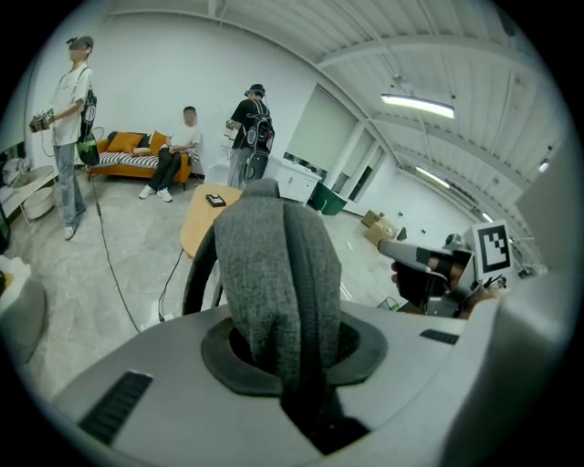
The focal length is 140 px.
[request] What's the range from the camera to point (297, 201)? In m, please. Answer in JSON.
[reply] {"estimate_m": 2.88}
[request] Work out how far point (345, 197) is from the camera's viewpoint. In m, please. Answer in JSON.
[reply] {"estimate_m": 4.07}
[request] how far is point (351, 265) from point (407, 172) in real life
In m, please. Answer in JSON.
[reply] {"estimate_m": 4.73}
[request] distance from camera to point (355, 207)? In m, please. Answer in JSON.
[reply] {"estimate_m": 4.53}
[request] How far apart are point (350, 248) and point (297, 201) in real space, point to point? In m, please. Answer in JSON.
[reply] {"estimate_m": 1.43}
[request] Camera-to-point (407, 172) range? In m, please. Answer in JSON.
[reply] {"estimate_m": 3.91}
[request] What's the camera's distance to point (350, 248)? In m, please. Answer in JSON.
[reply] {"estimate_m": 2.35}
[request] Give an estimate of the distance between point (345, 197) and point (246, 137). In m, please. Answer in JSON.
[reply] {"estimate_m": 3.57}
